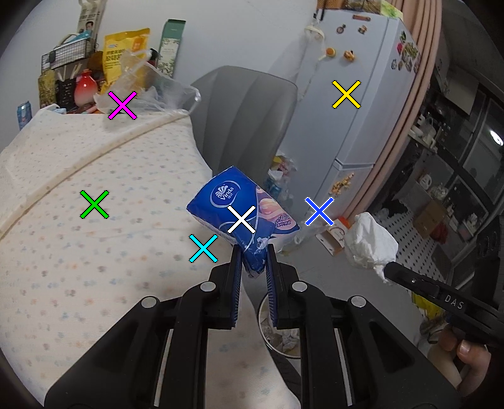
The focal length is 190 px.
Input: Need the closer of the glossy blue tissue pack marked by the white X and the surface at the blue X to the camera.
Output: Looks like the glossy blue tissue pack marked by the white X.
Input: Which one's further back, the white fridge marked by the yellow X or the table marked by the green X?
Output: I think the white fridge.
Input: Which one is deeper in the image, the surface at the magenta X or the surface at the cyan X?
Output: The surface at the magenta X sits farther back.
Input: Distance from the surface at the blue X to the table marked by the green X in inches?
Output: I get 43.1 inches.
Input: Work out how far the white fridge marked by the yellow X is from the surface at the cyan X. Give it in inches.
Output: About 36.8 inches.
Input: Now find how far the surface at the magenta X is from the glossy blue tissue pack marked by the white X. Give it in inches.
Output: Straight line: 15.0 inches.
